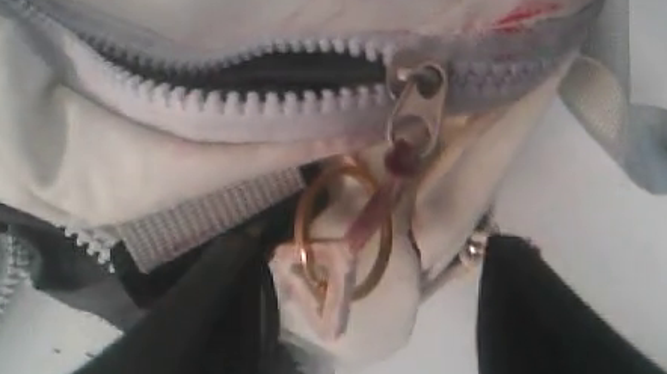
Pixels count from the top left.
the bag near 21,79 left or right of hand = left
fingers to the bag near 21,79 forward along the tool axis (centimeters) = 4
